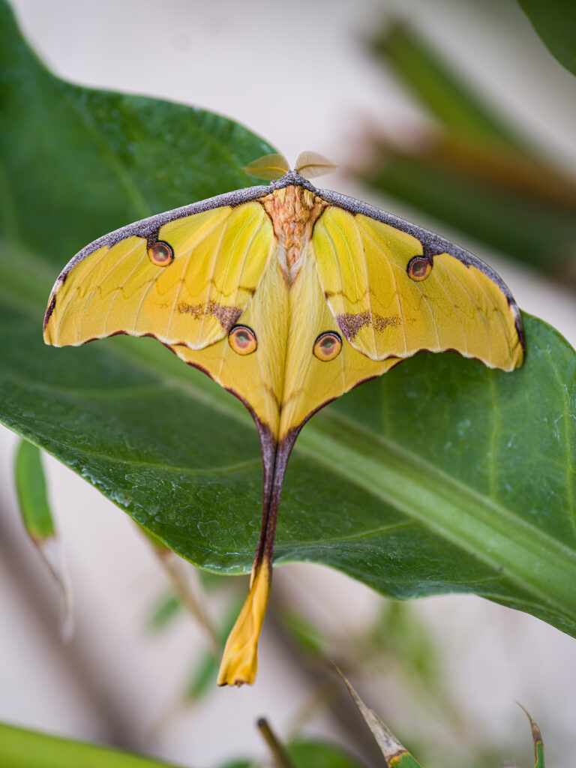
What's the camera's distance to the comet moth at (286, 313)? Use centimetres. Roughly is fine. Estimated at 27 cm.
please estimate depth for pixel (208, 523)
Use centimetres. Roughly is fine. 26 cm or so.
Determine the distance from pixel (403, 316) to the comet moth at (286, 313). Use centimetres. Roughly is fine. I'd say 3 cm.
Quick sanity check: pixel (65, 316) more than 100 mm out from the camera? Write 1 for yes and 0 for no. 1
